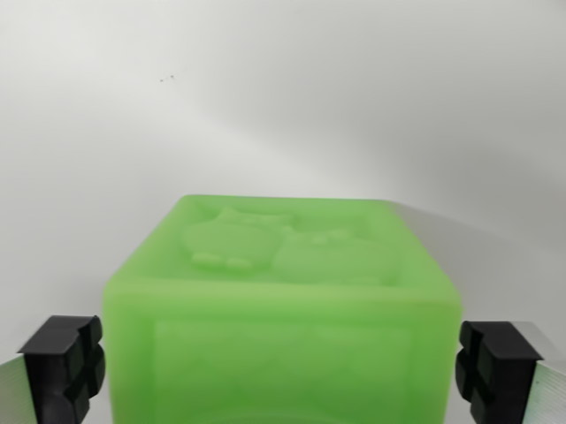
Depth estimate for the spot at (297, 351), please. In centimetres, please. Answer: 7.0 centimetres or so.
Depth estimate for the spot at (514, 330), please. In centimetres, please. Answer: 10.4 centimetres or so.
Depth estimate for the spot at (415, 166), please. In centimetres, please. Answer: 11.3 centimetres or so.
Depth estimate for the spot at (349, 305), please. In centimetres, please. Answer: 6.8 centimetres or so.
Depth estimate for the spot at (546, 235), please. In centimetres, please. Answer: 11.8 centimetres or so.
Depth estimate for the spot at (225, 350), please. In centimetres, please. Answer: 6.9 centimetres or so.
